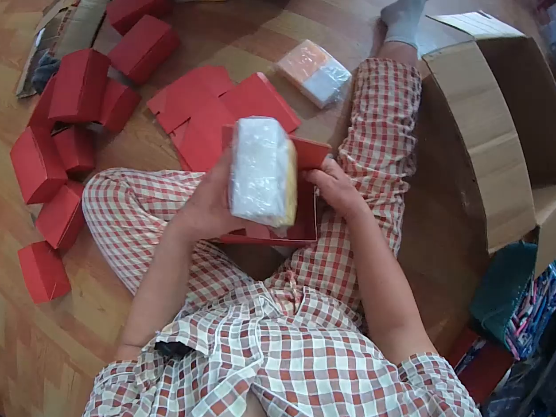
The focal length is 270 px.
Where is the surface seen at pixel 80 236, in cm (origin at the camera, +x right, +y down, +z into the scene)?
(-51.4, 6.6, 57.6)

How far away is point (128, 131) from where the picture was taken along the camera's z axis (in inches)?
21.54

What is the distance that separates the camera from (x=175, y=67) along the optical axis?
544 mm

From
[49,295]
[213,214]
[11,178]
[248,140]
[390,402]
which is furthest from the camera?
[11,178]

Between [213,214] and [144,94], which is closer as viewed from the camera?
[213,214]

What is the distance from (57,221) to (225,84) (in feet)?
1.626

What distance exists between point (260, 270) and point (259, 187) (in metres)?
0.389

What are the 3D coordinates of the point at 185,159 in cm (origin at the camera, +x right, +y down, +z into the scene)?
(-19.4, -10.6, 54.6)

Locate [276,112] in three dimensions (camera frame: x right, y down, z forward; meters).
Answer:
(0.002, -0.198, 0.543)

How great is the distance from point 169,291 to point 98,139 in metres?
0.463

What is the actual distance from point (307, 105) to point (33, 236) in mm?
825

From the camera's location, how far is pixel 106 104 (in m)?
0.470

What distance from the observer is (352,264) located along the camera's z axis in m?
0.432

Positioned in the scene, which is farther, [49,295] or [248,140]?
[49,295]

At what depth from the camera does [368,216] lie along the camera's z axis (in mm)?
396

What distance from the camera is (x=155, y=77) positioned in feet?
1.787

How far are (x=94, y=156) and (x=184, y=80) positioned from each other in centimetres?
28.0

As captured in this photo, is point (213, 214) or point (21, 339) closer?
point (213, 214)

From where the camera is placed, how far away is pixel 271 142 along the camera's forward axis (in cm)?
24.9

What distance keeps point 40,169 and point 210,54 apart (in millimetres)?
456

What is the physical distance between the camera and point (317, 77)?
1.681 feet

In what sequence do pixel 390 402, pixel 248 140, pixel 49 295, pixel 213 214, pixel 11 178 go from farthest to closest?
pixel 11 178 → pixel 49 295 → pixel 213 214 → pixel 248 140 → pixel 390 402

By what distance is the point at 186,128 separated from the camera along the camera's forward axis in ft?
1.769
